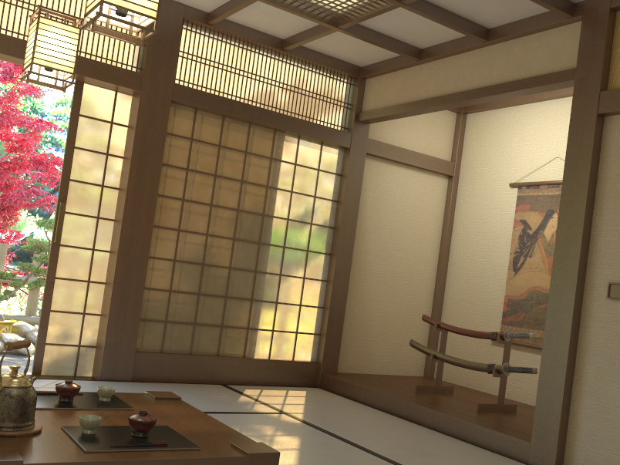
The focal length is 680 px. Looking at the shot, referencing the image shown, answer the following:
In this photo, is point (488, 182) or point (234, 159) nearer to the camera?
point (234, 159)

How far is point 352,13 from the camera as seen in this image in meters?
5.14

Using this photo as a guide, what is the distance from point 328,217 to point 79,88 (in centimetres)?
246

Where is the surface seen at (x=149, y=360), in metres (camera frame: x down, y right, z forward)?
(1.01, -1.27, 5.36)

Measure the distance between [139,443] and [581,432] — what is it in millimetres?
2950

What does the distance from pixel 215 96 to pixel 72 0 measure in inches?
50.2

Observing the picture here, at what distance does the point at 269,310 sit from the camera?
19.8 feet

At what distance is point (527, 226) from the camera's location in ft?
20.8

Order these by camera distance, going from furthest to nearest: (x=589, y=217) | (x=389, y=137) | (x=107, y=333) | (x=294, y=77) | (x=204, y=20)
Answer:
(x=389, y=137) → (x=294, y=77) → (x=204, y=20) → (x=107, y=333) → (x=589, y=217)

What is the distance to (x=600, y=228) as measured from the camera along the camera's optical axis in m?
4.25

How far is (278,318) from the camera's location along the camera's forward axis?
6.08 meters

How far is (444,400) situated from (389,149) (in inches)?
96.0

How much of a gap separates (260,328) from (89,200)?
1828 millimetres

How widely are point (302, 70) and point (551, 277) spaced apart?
297cm

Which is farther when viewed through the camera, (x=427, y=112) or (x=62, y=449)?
(x=427, y=112)

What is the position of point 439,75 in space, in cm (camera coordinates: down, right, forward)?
(-127, 106, 564)

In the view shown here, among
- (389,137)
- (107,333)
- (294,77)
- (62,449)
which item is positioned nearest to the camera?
(62,449)

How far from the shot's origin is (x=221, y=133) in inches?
225

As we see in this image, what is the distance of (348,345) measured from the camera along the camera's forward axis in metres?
6.50

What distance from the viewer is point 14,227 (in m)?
10.7

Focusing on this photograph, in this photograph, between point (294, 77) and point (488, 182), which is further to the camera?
point (488, 182)

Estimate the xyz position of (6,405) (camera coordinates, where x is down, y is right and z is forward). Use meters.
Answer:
(0.56, -0.98, 2.16)

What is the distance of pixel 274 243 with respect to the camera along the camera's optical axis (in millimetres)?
6046
